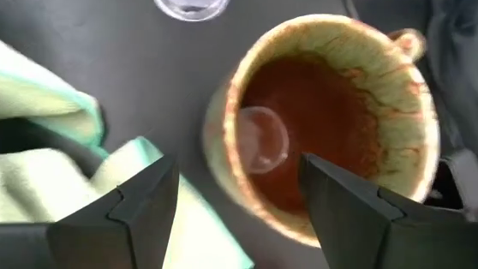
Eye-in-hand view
To close the gap between the handle @ (x=407, y=38) and the cup @ (x=329, y=72) by moving only the cup @ (x=329, y=72), which way should the arm slide it in the image, left or right?
=> right
Sweeping sideways from the photo's centre, which direction gets you to the cloth @ (x=0, y=188) before you hit the edge, left or right?
=> left
Would pushing the handle @ (x=407, y=38) to the left, as seen from the camera, move it toward the cup @ (x=329, y=72)?
=> yes
